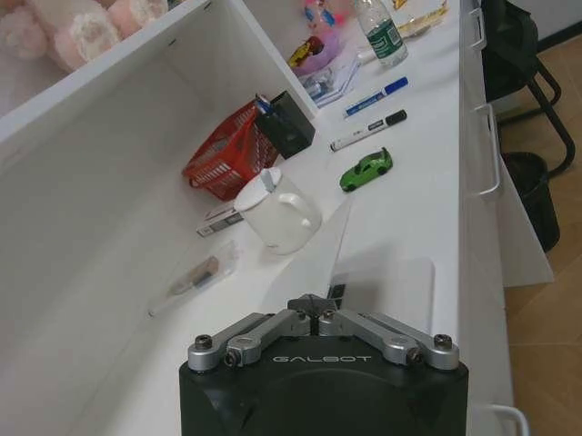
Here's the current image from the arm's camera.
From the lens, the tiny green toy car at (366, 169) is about 0.53 metres away.
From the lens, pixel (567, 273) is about 1.01 metres away.
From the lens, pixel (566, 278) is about 1.00 metres away.
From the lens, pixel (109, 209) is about 0.72 metres away.
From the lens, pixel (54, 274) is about 0.63 metres away.
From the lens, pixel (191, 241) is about 0.85 metres away.
